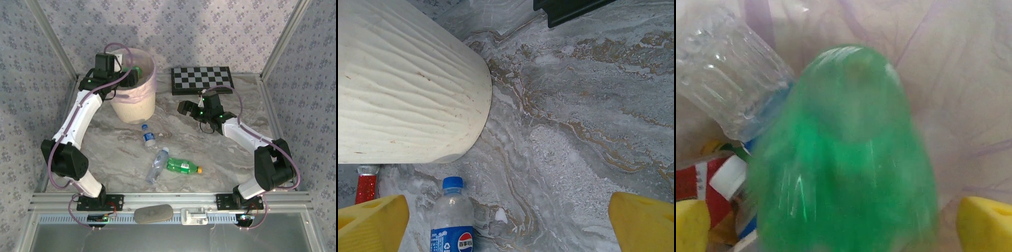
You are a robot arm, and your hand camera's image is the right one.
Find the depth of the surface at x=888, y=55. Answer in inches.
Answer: Approximately 9.4 inches
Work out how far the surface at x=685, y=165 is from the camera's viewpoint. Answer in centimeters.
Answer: Approximately 23.4 centimeters
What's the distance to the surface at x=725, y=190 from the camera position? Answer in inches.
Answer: Approximately 8.7 inches
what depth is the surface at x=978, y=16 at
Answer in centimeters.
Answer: Approximately 16.8 centimeters
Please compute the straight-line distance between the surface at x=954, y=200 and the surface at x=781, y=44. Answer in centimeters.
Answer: Approximately 19.0 centimeters
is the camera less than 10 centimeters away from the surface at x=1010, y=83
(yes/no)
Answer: No
